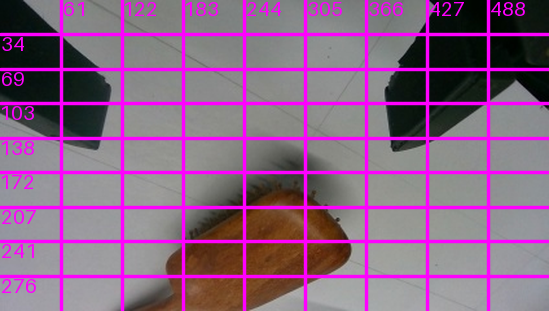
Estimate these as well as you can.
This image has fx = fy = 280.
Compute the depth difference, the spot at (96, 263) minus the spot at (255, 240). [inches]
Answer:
2.0 inches
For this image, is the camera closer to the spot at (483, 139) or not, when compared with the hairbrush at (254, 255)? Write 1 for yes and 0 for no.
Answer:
0
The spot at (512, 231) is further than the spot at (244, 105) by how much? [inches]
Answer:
3.7 inches
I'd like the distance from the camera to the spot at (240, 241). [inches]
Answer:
7.1 inches
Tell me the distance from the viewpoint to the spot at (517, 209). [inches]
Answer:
10.8 inches
